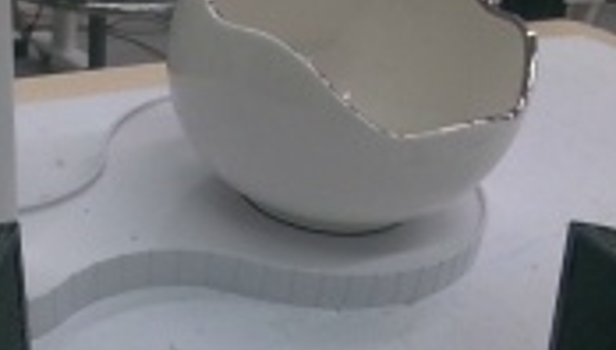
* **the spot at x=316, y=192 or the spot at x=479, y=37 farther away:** spot at x=479, y=37
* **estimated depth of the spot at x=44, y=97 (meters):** 0.40
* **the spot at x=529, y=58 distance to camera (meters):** 0.30
